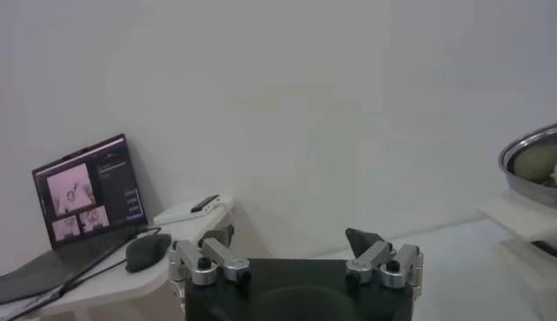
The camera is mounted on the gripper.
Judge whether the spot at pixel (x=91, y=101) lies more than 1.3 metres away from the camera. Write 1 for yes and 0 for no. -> 0
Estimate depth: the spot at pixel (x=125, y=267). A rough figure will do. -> 0.50 metres
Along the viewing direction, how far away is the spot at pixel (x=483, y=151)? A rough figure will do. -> 0.59 metres
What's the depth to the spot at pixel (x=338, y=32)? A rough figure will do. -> 0.61 metres
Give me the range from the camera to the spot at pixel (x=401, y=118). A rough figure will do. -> 0.62 metres
